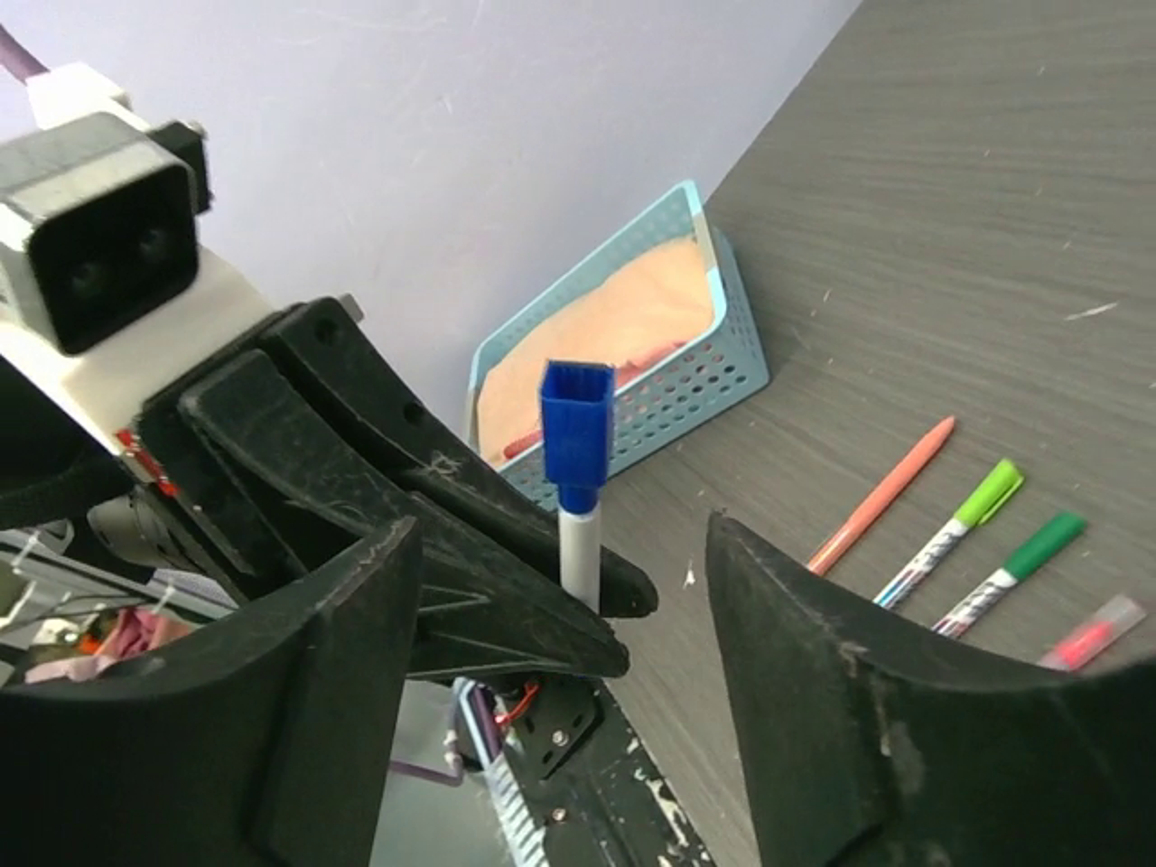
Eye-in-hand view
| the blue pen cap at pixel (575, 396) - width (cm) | 1.3 |
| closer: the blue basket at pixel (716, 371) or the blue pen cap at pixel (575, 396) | blue pen cap |
